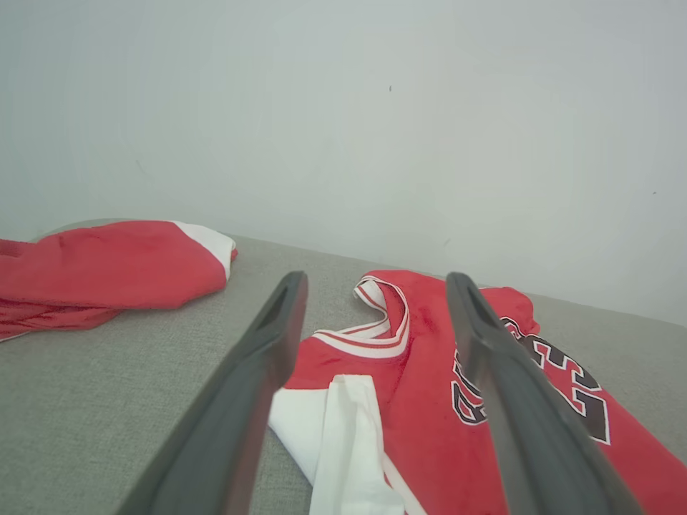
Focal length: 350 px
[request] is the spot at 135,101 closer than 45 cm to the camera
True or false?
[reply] false
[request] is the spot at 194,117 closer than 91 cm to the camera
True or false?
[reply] true
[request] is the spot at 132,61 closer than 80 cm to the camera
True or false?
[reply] true
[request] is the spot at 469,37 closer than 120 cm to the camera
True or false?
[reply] true
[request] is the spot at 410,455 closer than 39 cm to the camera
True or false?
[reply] true
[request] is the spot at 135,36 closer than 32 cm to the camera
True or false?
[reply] false
